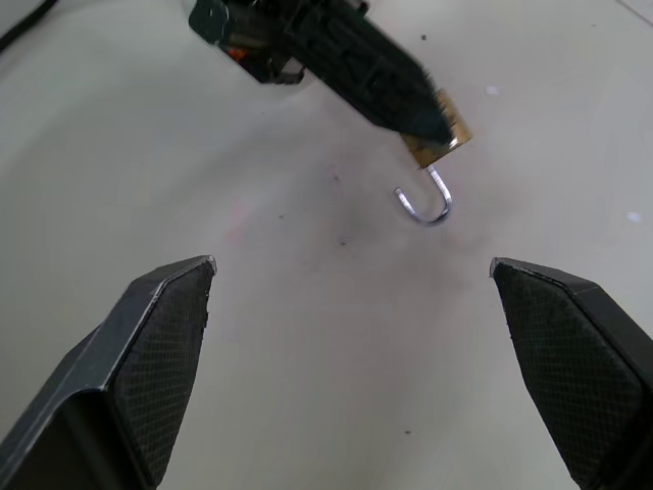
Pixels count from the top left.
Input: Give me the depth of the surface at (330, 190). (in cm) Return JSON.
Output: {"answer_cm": 19.3}
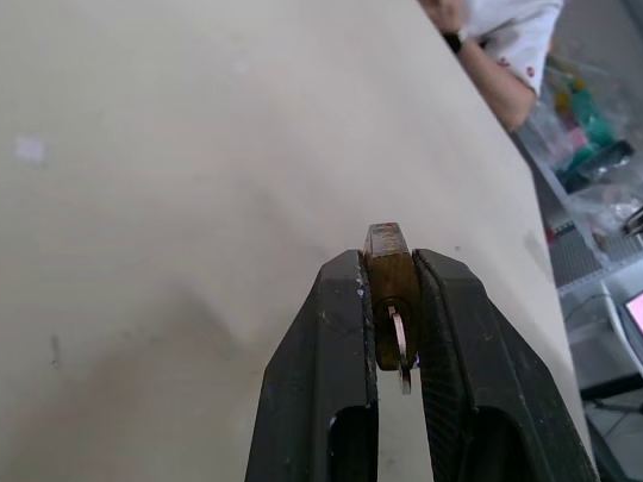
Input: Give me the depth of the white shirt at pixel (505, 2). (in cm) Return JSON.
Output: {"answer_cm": 81.8}
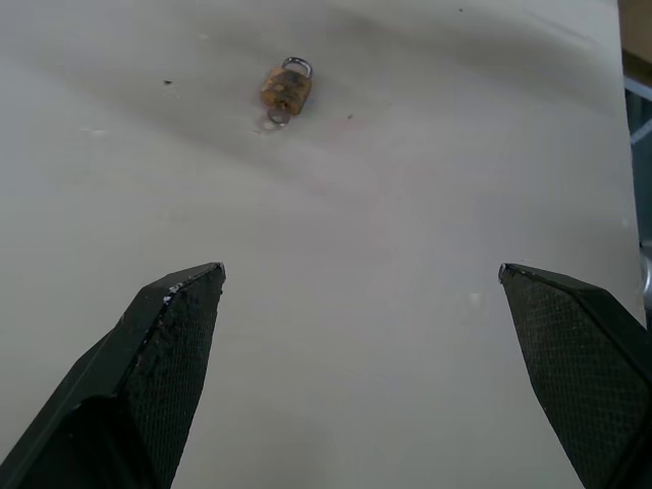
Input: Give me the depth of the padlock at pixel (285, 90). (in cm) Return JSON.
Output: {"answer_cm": 21.4}
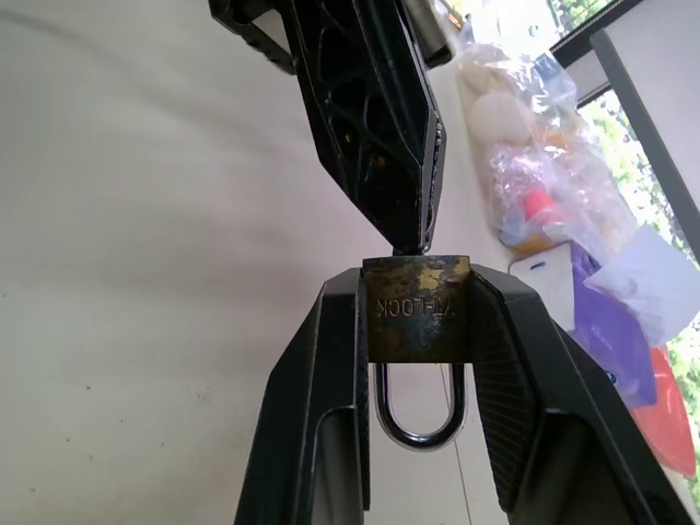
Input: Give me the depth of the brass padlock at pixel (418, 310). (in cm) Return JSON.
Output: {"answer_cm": 9.4}
